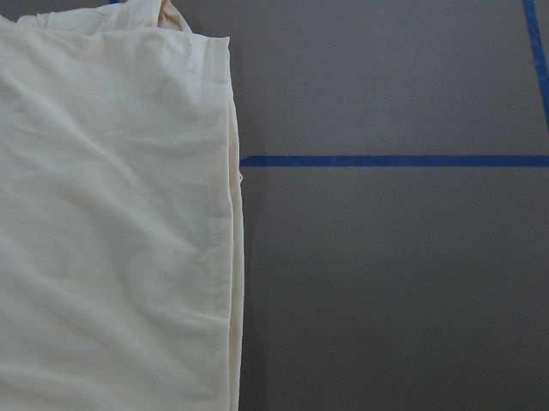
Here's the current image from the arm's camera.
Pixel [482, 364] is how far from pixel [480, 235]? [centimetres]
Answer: Close to 9.3 centimetres.
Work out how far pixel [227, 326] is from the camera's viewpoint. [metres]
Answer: It's 0.284 metres away.
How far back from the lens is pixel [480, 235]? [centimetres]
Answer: It's about 30.5 centimetres away.
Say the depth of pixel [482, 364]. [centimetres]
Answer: Around 27.8 centimetres.
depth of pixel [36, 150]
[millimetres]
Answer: Roughly 341 millimetres.
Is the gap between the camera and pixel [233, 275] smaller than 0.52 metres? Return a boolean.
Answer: True
